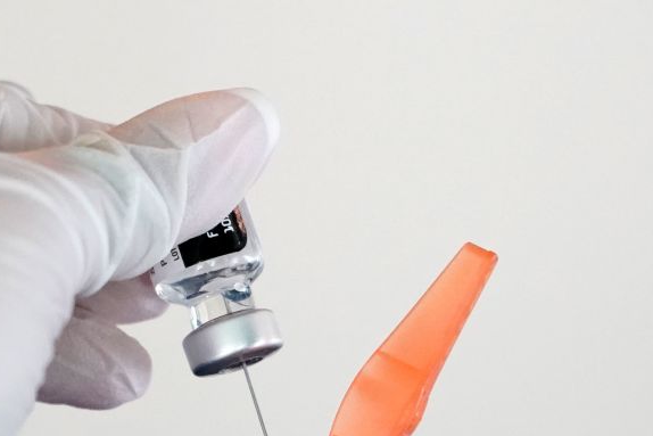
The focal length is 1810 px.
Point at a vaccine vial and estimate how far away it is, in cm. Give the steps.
Pixel: (220, 296)
Edges: (209, 229), (231, 369)
Size in the image = sqrt((231 - 209)**2 + (369 - 229)**2) = 142 px
Real size ~ 2.0 cm
Depth = focal length * real size / size in the image = 1810 * 2.0 / 142 = 25.5 cm
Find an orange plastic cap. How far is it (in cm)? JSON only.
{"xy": [399, 384], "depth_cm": 24.1}
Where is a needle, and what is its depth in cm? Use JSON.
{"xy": [257, 406], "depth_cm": 26.0}
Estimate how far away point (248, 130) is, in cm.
24.8
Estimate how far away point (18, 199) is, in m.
0.214
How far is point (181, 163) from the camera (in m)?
0.239
